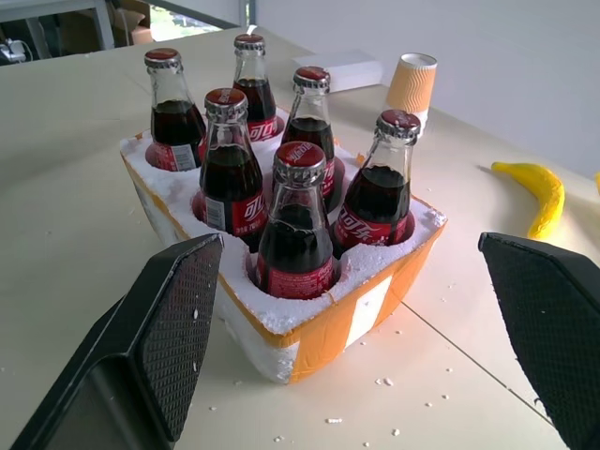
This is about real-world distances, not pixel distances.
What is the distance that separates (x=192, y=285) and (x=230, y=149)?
0.183m

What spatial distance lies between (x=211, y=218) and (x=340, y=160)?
5.23 inches

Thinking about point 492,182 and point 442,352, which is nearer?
point 442,352

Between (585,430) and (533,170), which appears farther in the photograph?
(533,170)

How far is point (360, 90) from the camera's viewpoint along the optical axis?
2.253 feet

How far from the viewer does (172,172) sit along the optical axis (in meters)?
0.312

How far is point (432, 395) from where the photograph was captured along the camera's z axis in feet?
0.924

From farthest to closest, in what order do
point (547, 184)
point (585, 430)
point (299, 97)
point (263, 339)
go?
1. point (547, 184)
2. point (299, 97)
3. point (263, 339)
4. point (585, 430)

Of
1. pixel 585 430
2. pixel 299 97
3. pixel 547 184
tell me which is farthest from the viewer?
pixel 547 184

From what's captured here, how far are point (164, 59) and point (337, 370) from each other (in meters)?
0.276

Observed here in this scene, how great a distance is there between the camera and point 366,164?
0.255 m

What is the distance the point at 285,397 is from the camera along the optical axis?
10.79 inches

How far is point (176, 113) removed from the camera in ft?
1.000

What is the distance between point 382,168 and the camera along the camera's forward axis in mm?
246

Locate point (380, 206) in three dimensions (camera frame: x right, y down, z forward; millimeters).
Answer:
(58, -12, 254)

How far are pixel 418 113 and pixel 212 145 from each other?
41.5cm

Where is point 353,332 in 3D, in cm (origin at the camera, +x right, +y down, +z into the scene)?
(4.5, 8.4, 28.8)

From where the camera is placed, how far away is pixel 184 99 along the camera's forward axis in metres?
0.307

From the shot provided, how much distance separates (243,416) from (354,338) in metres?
0.105

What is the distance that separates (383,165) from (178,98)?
0.177 metres

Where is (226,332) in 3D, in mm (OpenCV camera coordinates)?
(-58, 90, 307)

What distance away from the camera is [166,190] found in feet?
0.967

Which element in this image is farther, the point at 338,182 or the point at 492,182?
the point at 492,182
